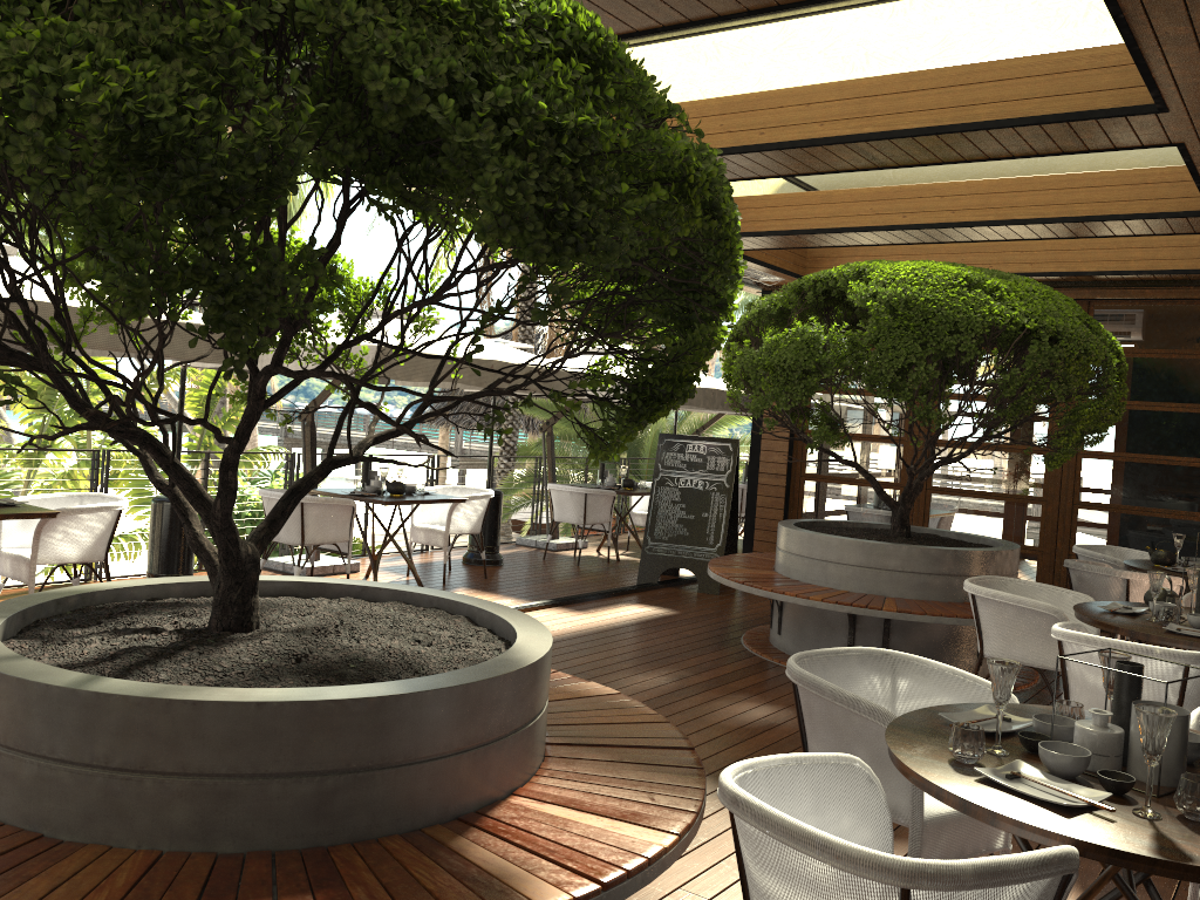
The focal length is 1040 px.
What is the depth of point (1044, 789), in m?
2.297
